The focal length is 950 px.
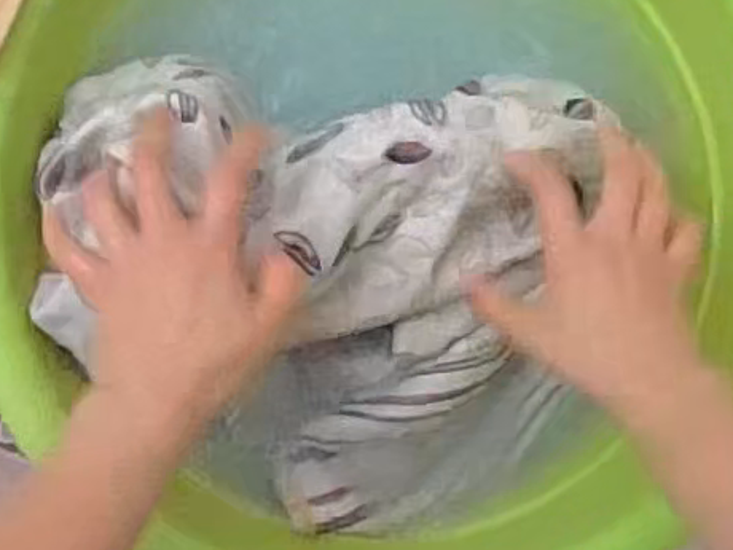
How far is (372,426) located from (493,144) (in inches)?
7.27

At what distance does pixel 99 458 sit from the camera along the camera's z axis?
1.246 ft

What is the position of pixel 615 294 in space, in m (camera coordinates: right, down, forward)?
(0.125, 0.010, 0.482)

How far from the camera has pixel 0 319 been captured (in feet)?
1.691

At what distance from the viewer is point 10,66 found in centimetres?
51.1

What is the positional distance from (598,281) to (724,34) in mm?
191

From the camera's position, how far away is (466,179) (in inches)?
21.34

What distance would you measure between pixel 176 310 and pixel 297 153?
15.4cm

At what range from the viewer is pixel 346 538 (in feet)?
1.900

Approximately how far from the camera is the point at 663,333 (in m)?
0.476

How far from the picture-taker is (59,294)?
50.3 centimetres

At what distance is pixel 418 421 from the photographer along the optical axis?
58.6 centimetres

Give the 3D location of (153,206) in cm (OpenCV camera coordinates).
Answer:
(-10.5, -3.4, 46.1)

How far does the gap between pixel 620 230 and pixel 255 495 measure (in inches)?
10.17

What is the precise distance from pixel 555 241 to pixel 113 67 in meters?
0.285

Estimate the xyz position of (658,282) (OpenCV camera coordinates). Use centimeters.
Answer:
(14.9, 0.4, 49.2)

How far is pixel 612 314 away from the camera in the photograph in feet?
1.554

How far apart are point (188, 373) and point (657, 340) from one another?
0.229 meters
